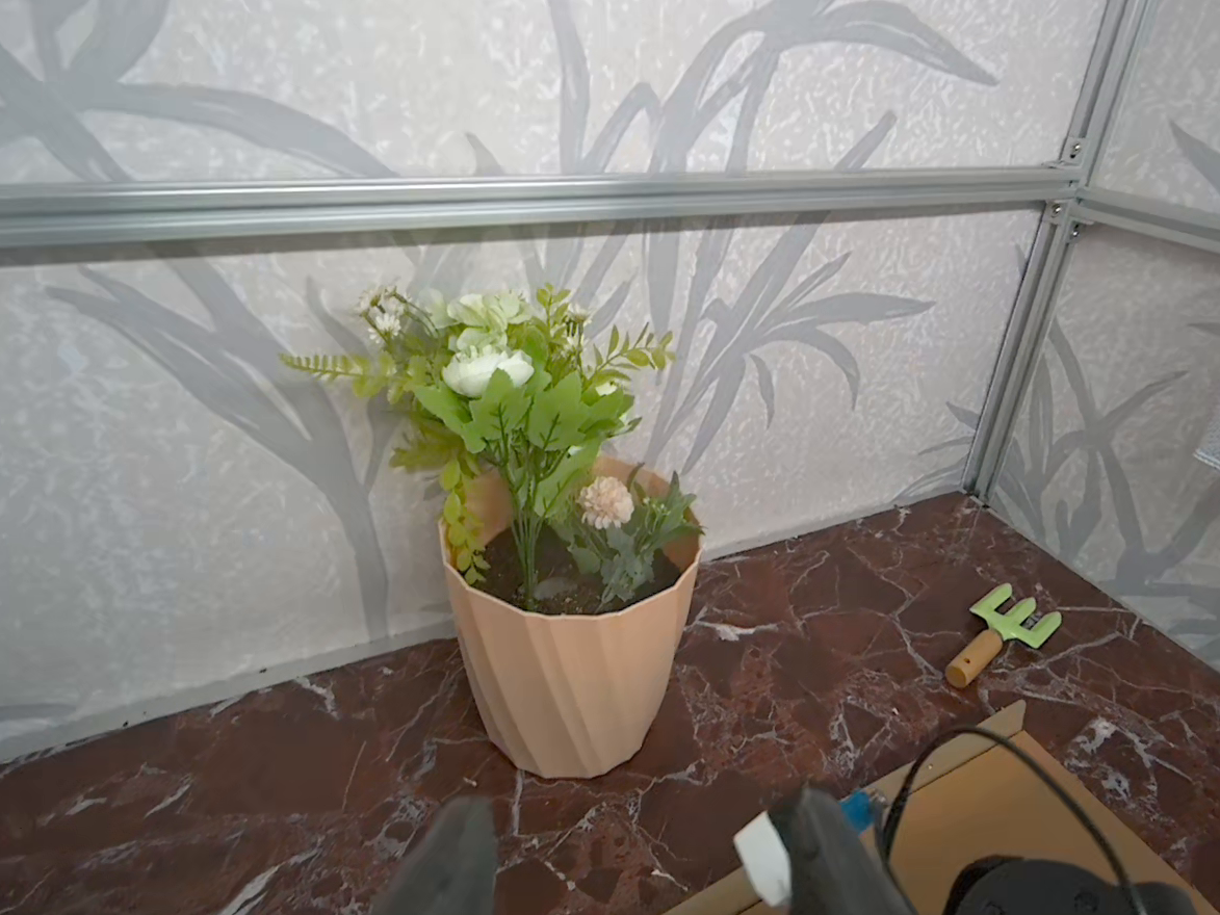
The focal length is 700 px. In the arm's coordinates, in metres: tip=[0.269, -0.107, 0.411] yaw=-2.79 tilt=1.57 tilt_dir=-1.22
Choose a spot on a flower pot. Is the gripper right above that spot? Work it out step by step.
Flower pot: at (572, 670)
Spot straight below the gripper: below the picture
Offset right in the picture ≈ -0.028 m
Offset up in the picture ≈ 0.290 m
Picture right, in the arm's axes = (cos(yaw), sin(yaw)) = (cos(-2.79), sin(-2.79)) = (-0.939, -0.344)
Picture up, in the arm's axes = (-sin(yaw), cos(yaw)) = (0.344, -0.939)
Move = offset right × picture right + offset up × picture up = -0.028 × (-0.939, -0.344) + 0.290 × (0.344, -0.939) = (0.126, -0.263) m
New position = tip + move = (0.269, -0.107) + (0.126, -0.263) = (0.395, -0.370) m
Distance to move = √(0.126² + (-0.263)²) = 0.292 m
Lined up (within 0.02 m)? 0.292 ≥ 0.02, so no
